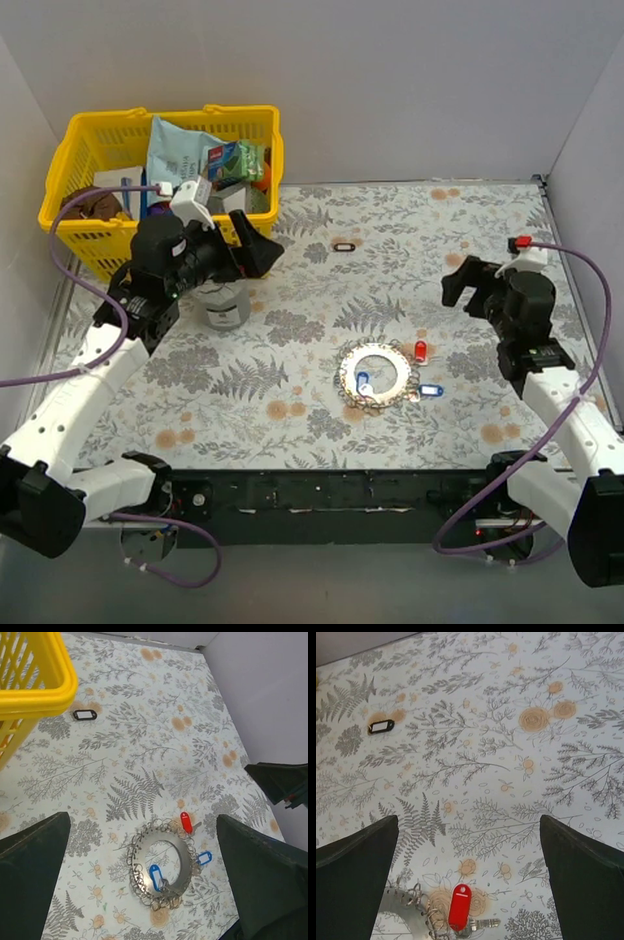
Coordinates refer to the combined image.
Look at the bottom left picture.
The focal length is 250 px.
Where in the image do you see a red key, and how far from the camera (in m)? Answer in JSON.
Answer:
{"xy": [186, 823], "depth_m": 0.547}

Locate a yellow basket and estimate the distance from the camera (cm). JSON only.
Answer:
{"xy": [40, 693], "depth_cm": 18.0}

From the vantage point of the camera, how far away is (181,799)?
0.564 metres

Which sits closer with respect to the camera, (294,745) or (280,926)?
(280,926)

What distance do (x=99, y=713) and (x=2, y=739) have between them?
0.283 meters

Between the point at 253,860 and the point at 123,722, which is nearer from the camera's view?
the point at 253,860

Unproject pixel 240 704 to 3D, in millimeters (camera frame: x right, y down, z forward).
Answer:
(273, -257, 800)

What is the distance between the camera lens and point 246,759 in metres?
0.772

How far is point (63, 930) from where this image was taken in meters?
0.352

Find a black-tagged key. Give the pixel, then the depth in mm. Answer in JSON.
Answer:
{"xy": [85, 715], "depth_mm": 484}

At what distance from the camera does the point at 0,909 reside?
0.077m

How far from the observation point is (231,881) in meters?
0.126

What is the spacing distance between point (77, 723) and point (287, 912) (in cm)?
46.5

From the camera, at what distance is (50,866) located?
0.390 ft

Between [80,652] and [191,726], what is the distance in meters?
0.317

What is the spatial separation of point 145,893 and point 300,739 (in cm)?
58.4

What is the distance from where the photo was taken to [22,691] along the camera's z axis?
0.173 metres

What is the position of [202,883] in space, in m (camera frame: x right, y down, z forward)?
(0.101, 0.204, 0.524)

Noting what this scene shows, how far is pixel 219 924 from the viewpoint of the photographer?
1.694 feet

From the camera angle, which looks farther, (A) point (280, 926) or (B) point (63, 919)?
(B) point (63, 919)
